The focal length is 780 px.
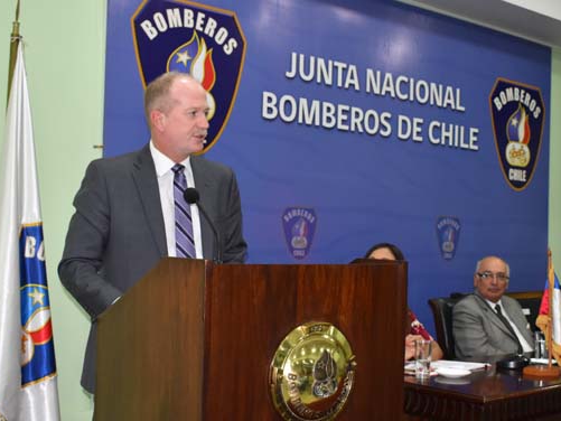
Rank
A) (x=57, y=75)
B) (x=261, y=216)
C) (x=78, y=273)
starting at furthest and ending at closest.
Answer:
1. (x=261, y=216)
2. (x=57, y=75)
3. (x=78, y=273)

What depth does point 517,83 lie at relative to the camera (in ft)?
18.8

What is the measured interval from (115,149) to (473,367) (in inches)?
72.1

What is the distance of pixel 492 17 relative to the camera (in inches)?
211

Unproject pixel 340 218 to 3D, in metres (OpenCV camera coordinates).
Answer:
(0.35, 0.05, 4.55)

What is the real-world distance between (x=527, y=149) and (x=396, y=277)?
4417mm

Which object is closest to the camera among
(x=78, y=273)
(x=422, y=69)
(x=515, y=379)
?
(x=78, y=273)

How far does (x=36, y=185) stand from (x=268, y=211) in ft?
4.91

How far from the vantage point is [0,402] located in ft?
8.89

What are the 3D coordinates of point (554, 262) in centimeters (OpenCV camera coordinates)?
(215, 41, 609)

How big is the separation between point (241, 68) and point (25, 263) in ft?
5.56

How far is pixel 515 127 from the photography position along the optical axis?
5713 mm

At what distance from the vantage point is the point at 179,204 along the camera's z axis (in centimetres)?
221

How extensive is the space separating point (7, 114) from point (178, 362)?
1.79 m

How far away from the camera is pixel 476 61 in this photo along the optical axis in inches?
213

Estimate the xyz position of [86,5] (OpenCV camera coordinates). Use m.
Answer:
(-0.87, -0.92, 3.55)

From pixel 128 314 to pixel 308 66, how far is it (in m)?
2.95

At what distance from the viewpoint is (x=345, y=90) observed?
4.61 metres

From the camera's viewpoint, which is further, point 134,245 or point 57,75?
point 57,75

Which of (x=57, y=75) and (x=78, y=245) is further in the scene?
(x=57, y=75)

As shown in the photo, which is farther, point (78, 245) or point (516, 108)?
point (516, 108)

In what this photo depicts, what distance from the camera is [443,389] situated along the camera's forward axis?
2569mm

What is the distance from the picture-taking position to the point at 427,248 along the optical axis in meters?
5.01
